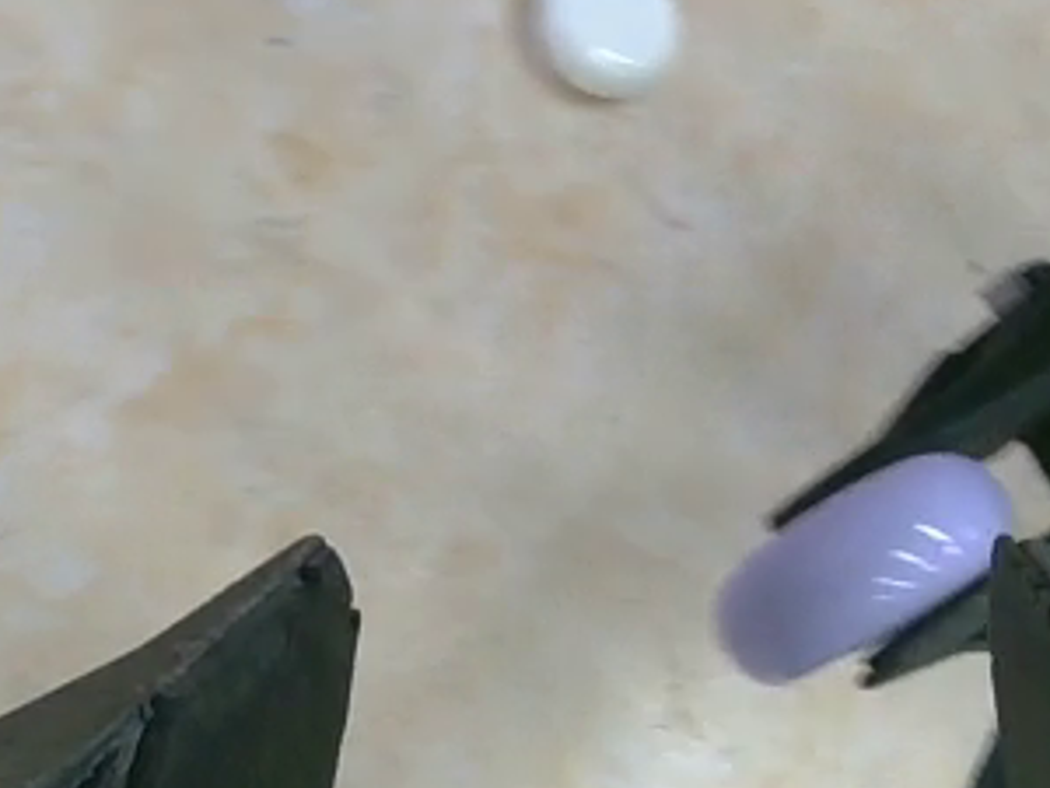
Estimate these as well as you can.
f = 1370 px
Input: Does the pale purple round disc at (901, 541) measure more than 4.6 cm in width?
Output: No
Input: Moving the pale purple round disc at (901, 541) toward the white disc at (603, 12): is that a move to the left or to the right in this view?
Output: left
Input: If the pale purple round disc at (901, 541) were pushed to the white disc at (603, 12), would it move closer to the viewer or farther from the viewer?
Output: farther
